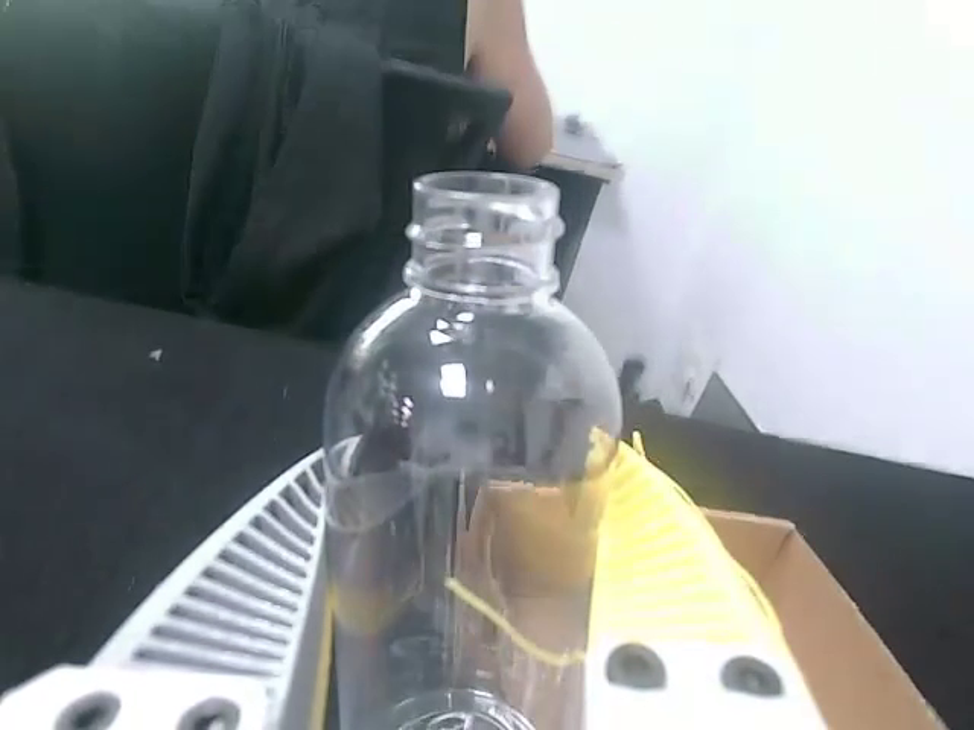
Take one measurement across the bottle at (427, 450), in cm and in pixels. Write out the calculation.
Actual span ≈ 4.2 cm
Edges: (324, 450), (614, 450)
Span in pixels = 614 - 324 = 290 px
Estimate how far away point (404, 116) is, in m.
0.616
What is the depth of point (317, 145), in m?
0.590
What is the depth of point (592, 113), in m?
1.629
